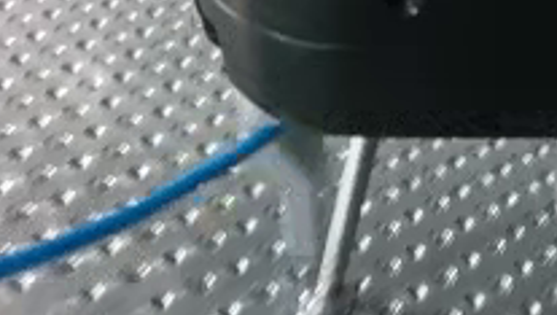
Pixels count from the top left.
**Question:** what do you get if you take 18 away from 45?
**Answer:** 45 minus 18 is 27.

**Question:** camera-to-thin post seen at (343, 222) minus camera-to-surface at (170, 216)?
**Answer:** -46 mm

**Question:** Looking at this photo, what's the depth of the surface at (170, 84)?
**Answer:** 350 mm

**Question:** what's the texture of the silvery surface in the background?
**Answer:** lots of small bumps in a repeating pattern

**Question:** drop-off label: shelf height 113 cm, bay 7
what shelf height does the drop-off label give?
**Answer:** the label gives a shelf height of 113 cm.

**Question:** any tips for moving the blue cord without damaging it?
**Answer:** hold it gently and avoid yanking or bending it sharply.

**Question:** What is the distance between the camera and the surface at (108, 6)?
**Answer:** 398 mm

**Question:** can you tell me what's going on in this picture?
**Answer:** a blue cord runs up to the underside of a dark object, next to a thin silvery rod and a pale see-through piece, over a bumpy metallic surface.

